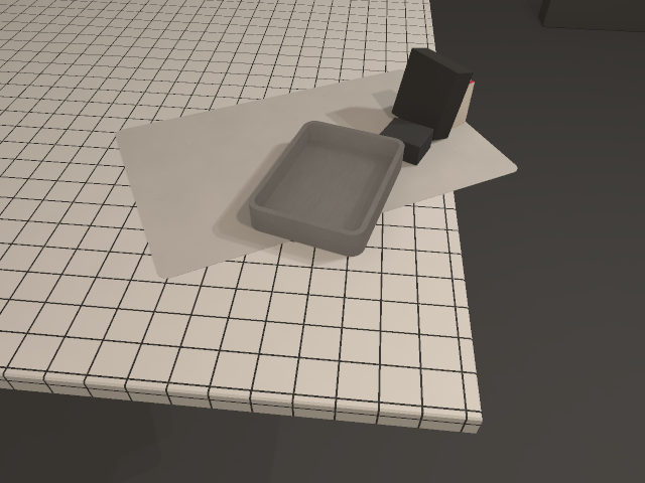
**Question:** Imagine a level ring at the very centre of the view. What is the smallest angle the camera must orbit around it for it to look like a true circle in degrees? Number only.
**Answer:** 45

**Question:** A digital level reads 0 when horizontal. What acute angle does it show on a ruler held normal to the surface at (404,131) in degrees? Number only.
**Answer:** 90

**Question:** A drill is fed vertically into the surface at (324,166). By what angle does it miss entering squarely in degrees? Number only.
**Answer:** 0

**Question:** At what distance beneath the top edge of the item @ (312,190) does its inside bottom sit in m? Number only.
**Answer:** 0.029

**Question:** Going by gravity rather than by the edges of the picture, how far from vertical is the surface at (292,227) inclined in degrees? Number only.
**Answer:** 0

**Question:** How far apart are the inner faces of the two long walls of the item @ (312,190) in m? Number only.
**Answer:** 0.133

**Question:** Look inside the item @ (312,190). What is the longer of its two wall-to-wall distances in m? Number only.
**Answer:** 0.189

